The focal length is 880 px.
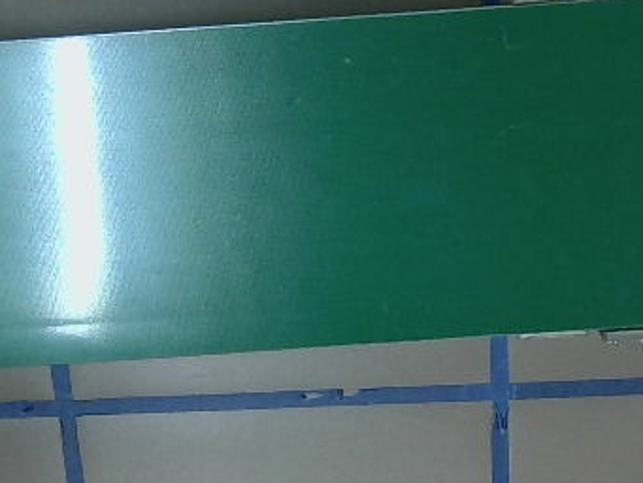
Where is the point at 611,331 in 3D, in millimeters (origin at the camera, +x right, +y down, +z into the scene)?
(133, 42, 393)

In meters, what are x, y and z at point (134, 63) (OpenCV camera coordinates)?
(-0.081, -0.078, 0.397)

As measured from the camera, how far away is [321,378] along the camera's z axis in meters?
0.493

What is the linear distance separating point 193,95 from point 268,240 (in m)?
0.072

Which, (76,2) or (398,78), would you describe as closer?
(398,78)

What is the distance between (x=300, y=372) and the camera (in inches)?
19.44

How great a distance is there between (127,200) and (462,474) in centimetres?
24.1

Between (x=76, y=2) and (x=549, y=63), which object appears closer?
(x=549, y=63)

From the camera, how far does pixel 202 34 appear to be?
0.390 meters

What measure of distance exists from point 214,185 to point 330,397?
0.154 meters

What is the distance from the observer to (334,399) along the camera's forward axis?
1.624 feet

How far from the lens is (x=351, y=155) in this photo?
1.286ft

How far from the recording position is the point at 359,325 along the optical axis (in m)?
0.407

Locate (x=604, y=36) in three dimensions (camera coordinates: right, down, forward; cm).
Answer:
(12.1, -8.8, 36.4)

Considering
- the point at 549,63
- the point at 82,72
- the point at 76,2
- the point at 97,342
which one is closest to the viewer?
the point at 549,63

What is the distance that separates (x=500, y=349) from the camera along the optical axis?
1.560 feet

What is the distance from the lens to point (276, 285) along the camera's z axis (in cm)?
41.0

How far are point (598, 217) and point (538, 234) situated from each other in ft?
0.092

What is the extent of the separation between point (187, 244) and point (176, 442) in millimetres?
153

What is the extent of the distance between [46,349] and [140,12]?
17.3 centimetres

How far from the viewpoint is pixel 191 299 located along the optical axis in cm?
41.7

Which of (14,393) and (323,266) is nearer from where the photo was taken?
(323,266)

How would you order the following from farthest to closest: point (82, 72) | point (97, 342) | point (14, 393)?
point (14, 393), point (97, 342), point (82, 72)
